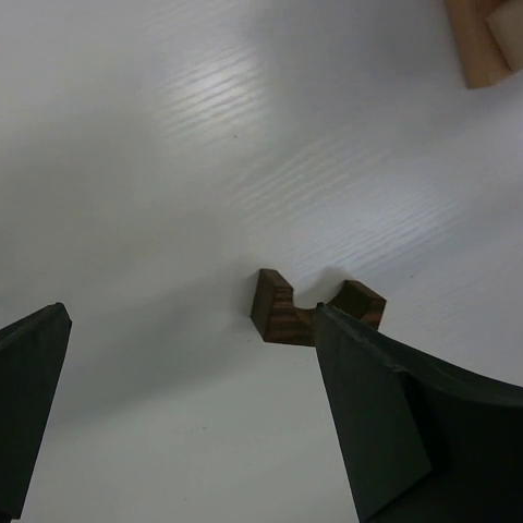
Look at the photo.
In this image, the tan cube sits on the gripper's right.
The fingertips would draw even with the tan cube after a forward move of 11.2 cm.
